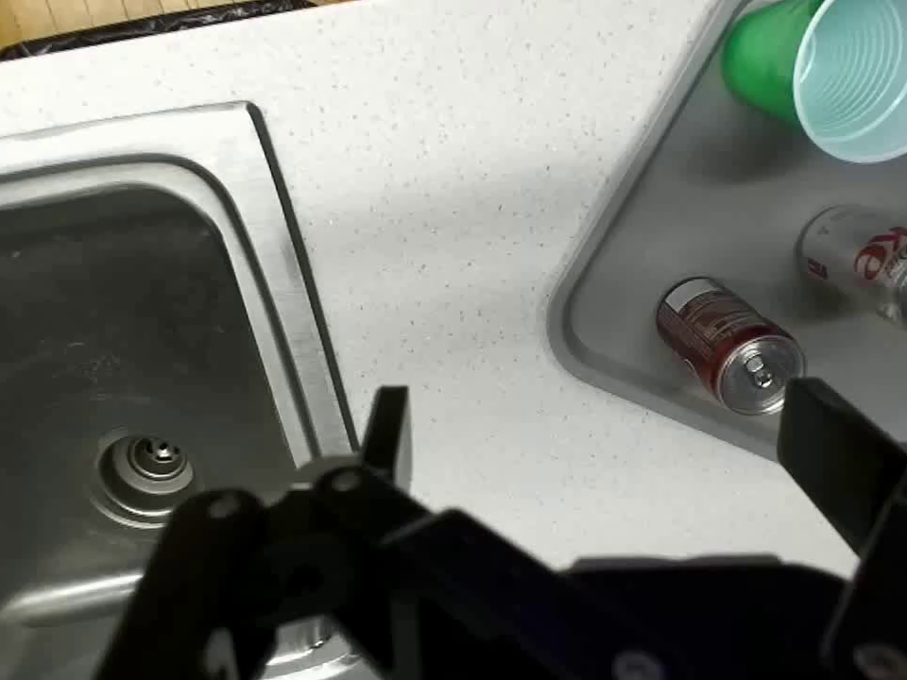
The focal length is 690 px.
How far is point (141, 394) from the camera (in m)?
0.625
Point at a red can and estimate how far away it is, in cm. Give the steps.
Location: (744, 357)
Opposite edges: (700, 380), (753, 309)
Span in the image = sqrt((753 - 700)^2 + (380 - 309)^2) = 89 px
True span: about 5.3 cm
Distance from the camera = focal length * true span / span in the image = 690 * 5.3 / 89 = 41.1 cm
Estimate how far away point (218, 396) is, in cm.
63.0
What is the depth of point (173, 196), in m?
0.435
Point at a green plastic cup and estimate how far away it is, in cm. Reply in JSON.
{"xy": [857, 67], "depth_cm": 39.8}
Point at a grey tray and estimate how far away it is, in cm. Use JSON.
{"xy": [730, 182], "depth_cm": 46.5}
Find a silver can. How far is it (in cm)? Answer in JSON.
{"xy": [902, 270], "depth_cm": 39.4}
